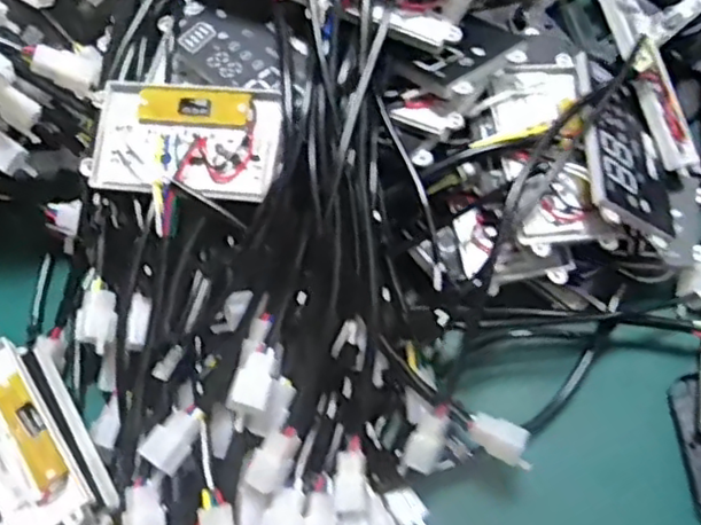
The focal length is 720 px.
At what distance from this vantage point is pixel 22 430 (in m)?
0.383

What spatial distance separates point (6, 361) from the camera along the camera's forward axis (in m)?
0.399

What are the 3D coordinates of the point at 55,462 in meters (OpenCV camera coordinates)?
(-0.147, 0.101, 0.371)

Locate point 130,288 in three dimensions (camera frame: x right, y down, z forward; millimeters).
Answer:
(-120, 15, 412)

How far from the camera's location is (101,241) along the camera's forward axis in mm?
430

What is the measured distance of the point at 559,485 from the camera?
0.405 meters

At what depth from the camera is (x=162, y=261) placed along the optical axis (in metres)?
0.413

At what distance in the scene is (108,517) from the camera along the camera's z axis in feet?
1.246

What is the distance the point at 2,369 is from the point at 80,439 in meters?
0.054

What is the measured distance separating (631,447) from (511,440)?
9.9 cm

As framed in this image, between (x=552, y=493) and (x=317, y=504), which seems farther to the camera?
(x=552, y=493)

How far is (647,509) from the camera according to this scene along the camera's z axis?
1.286 ft

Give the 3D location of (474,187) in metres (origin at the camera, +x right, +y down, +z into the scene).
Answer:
(0.071, -0.042, 0.407)

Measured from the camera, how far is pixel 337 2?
38.4 cm

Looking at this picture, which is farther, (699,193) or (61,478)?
(699,193)

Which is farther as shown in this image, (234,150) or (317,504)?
(234,150)

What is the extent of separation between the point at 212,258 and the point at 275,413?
0.097 m

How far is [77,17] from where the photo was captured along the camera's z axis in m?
0.499

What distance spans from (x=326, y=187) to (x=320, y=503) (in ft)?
0.532

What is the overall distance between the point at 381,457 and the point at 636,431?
15.4cm

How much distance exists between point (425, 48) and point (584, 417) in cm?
23.0
